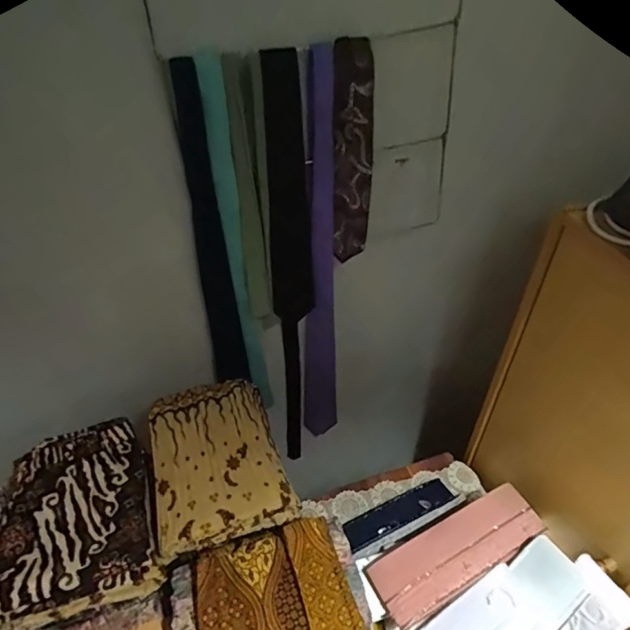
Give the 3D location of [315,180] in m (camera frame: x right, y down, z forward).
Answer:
(0.002, -0.223, 0.784)

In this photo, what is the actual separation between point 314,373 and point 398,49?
0.681 meters

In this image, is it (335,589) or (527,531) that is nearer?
(335,589)

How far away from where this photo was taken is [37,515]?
2.125 ft

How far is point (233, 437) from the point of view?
75.0cm

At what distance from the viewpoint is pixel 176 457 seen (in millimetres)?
720

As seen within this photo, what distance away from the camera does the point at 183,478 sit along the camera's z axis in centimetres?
69.9

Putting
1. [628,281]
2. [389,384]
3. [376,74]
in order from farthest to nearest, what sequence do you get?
[389,384] → [376,74] → [628,281]

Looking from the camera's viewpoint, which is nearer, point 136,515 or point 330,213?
point 136,515

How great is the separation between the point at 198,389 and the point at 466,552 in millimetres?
500

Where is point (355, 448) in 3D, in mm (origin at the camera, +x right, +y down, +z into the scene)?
(105, 343, 1216)

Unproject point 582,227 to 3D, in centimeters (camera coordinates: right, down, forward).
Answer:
(36.0, -11.8, 63.5)

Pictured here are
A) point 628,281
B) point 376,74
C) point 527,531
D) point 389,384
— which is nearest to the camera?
point 628,281

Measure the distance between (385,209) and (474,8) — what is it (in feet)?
1.049

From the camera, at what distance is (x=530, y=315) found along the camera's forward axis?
2.527 feet

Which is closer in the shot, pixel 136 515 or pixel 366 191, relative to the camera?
pixel 136 515

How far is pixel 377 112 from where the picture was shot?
2.362ft

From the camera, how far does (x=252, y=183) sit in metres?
0.785

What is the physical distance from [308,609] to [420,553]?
212 mm

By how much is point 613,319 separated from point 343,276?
0.450 m

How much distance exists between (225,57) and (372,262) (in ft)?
1.434

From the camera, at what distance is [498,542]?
742 mm

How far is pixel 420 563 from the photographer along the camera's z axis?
71.7cm
